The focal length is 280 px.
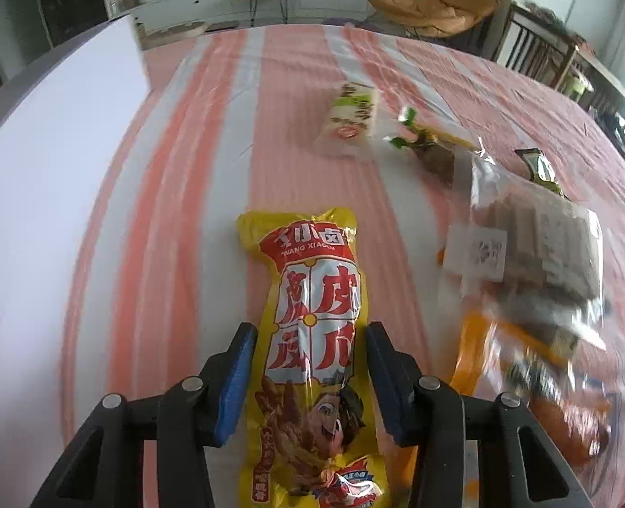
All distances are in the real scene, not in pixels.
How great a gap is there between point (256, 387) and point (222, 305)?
4.9 cm

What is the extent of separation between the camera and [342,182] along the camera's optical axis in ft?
0.566

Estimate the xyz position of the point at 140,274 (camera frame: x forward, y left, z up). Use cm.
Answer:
(13.6, 9.6, -1.1)

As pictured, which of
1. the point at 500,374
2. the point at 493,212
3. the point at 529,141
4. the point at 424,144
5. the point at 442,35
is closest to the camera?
the point at 500,374

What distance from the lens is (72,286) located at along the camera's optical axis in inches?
4.91

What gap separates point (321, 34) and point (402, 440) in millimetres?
447

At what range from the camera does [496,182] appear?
0.145m

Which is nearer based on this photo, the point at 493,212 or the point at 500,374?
the point at 500,374

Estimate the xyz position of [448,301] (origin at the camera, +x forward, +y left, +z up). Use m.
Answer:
(0.138, -0.073, -0.026)

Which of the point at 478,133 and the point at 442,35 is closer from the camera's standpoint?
the point at 478,133

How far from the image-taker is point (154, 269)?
0.138 m

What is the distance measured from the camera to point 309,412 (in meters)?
0.085

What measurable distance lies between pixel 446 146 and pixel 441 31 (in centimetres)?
167.2

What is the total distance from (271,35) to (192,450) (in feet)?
1.438

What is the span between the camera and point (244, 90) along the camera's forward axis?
0.740 feet

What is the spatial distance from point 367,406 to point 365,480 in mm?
28

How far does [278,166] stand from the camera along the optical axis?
17.7cm

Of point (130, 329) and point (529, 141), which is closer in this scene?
point (130, 329)

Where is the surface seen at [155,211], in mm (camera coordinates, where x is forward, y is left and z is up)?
(157, 99, 27)

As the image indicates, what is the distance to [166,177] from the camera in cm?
17.0

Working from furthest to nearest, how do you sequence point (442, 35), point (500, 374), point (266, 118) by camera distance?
point (442, 35)
point (266, 118)
point (500, 374)

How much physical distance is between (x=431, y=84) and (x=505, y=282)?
251 mm

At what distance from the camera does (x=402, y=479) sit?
93mm
